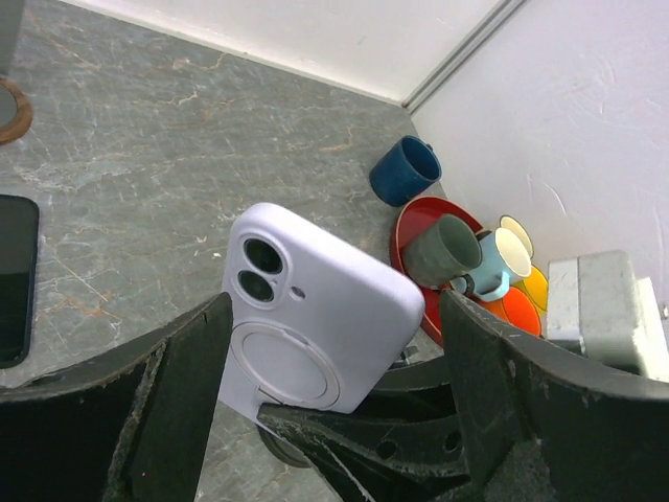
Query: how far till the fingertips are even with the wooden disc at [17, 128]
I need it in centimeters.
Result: 26.1 cm
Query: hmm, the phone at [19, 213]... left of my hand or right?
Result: left
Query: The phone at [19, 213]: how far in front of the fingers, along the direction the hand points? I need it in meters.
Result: 0.171 m
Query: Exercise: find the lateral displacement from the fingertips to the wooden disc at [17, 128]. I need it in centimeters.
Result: 30.9 cm to the left
